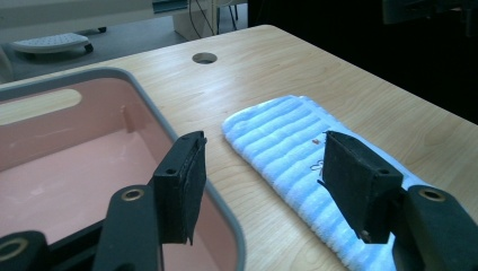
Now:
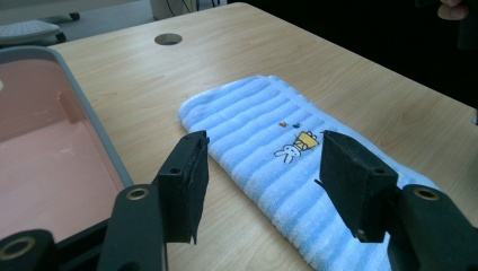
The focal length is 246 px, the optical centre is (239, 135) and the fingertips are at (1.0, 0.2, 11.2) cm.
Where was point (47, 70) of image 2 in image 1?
[119, 87]
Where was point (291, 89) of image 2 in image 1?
[321, 109]
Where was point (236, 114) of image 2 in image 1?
[273, 130]
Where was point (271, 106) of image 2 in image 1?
[304, 124]
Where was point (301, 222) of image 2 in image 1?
[339, 229]
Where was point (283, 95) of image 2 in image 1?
[314, 114]
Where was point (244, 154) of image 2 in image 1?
[284, 166]
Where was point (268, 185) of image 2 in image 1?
[308, 195]
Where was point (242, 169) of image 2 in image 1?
[284, 180]
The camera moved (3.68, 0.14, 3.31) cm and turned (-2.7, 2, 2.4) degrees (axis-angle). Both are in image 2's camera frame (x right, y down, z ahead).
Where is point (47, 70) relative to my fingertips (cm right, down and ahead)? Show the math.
Same point in image 1: (119, 87)
Lens distortion: small
Corrected for the turn = (119, 87) rotated by (2.7, -2, -2.4) degrees = (105, 79)
Disparity in x = 105 - 47 = 58 px
Pixels from centre = 105 - 239 = -134 px
Depth = (focal length * move right - pixels from centre * move ahead) / disparity = (246 * 3.68 - (-134) * 3.31) / 58 = (905.28 - (-443.54)) / 58 = 1348.82 / 58 = 23.3 cm
Right of the camera ~ -18.4 cm
Down from the camera ~ -6.2 cm
From the fingertips = (right, down, depth) - fingertips = (-18.4, -6.2, 23.3) - (1.0, 0.2, 11.2) = (-19.4, -6.4, 12.1) cm
If I closed now, would that point be between the fingertips? no
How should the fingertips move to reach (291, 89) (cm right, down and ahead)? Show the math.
Same point in image 1: (321, 109)
Lens distortion: small
Corrected for the turn = (321, 109) rotated by (2.7, -2, -2.4) degrees = (311, 94)
Disparity in x = 311 - 291 = 20 px
Pixels from centre = 311 - 239 = 72 px
Depth = (focal length * move right - pixels from centre * move ahead) / disparity = (246 * 3.68 - 72 * 3.31) / 20 = (905.28 - 238.32) / 20 = 666.96 / 20 = 33.3 cm
Right of the camera = (x - centre x) * depth / focal length = (291 - 239) * 33.3 / 246 = 7.0 cm
Down from the camera = (y - centre y) * depth / focal length = (89 - 135) * 33.3 / 246 = -6.2 cm
From the fingertips = (right, down, depth) - fingertips = (7.0, -6.2, 33.3) - (1.0, 0.2, 11.2) = (6.0, -6.4, 22.1) cm
If I closed now, would that point be between the fingertips? no
